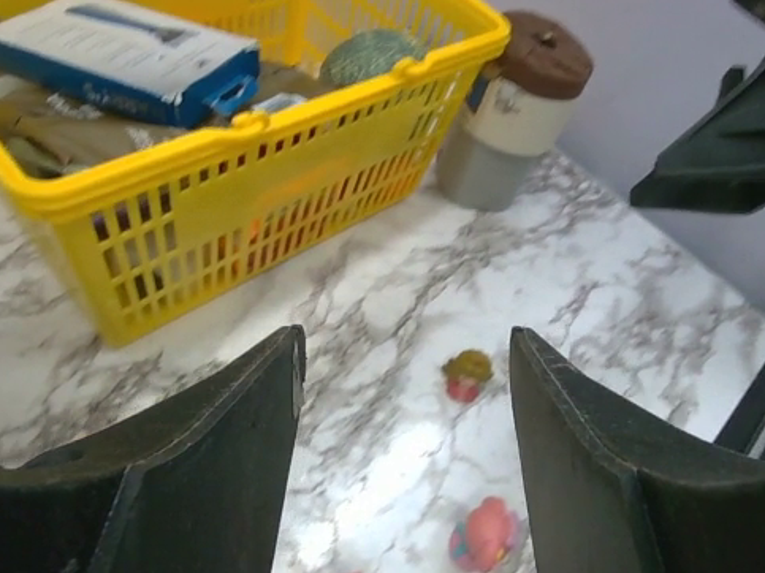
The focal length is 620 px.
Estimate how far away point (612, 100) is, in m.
0.856
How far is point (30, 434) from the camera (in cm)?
48.8
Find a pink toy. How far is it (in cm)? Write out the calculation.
Location: (485, 537)
Endpoints: (467, 520), (504, 557)
Size in pixels = sqrt((504 - 467)^2 + (557 - 520)^2) = 52 px
True size ≈ 3.9 cm
Depth = focal length * true size / size in pixels = 620 * 3.9 / 52 = 46.5 cm
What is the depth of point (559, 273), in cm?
74.6
